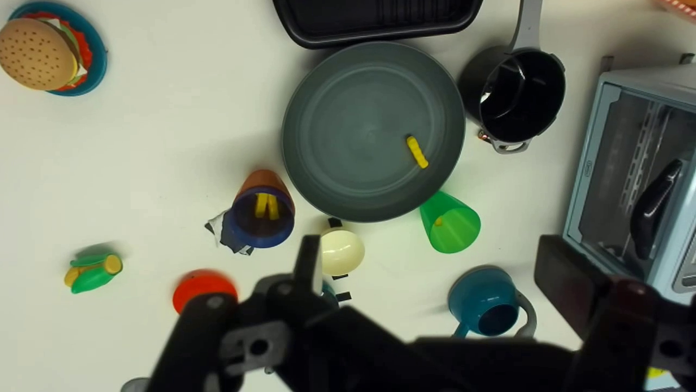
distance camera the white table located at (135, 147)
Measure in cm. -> 50.9 cm
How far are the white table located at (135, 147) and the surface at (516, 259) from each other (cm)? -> 63.5 cm
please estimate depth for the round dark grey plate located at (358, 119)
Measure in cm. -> 54.1 cm
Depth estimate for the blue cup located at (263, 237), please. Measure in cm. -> 49.1 cm
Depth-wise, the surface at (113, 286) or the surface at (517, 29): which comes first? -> The surface at (517, 29)
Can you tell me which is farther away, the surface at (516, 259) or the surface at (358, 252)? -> The surface at (516, 259)
